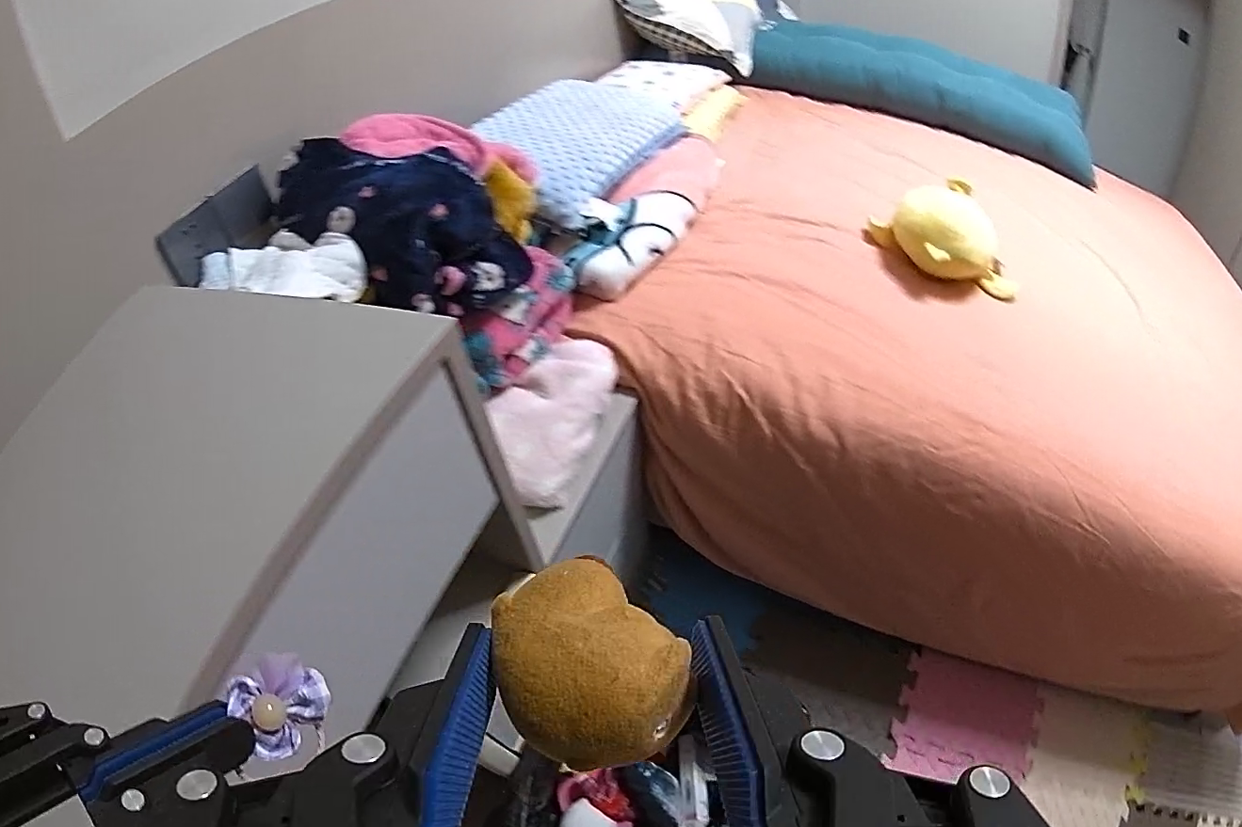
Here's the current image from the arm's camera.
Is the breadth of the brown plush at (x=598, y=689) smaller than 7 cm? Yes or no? yes
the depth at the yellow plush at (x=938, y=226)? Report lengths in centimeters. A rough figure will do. In this image, the depth of the yellow plush at (x=938, y=226) is roughly 69 cm.
